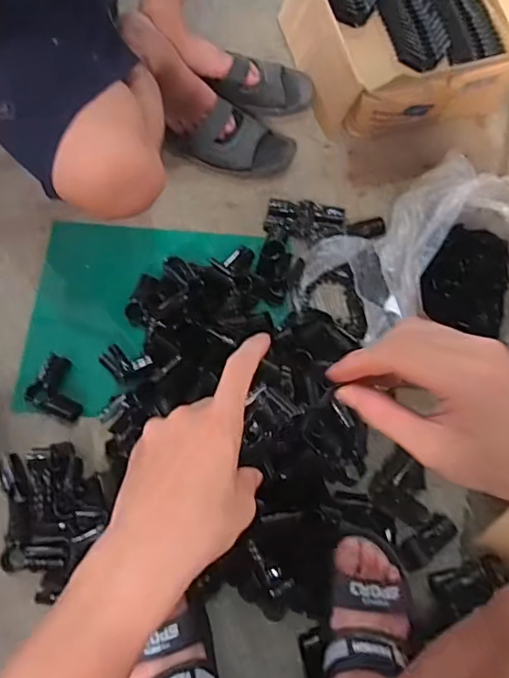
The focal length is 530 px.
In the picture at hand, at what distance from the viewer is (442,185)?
795 mm

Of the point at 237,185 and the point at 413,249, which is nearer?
the point at 413,249

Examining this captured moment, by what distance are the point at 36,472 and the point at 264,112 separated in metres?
0.672

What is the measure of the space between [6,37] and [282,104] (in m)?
0.483

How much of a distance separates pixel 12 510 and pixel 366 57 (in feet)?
2.991

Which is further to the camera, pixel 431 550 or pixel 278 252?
pixel 278 252

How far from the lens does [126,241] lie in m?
0.861

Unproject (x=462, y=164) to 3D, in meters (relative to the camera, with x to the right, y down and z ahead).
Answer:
(0.322, -0.273, 0.818)

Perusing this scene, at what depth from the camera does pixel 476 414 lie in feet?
0.965

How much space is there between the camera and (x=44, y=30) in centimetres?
56.8

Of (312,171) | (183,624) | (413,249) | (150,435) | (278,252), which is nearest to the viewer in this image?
(150,435)

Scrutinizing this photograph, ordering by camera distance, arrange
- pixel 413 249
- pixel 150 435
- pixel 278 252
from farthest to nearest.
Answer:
pixel 278 252
pixel 413 249
pixel 150 435

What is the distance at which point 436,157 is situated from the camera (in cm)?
91.3

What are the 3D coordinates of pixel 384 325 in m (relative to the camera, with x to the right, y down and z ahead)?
(0.191, -0.023, 0.799)

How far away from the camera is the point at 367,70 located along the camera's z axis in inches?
35.04

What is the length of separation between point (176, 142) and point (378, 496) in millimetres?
647

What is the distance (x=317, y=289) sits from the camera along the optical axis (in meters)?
0.858

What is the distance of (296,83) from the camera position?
3.017 feet

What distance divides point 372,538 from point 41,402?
493mm

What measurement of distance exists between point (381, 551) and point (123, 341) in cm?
46.7

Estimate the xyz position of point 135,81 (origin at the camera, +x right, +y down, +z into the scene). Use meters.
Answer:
(-0.140, -0.304, 0.594)

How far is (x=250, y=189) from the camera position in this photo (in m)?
0.895

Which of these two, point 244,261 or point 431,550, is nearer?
point 431,550
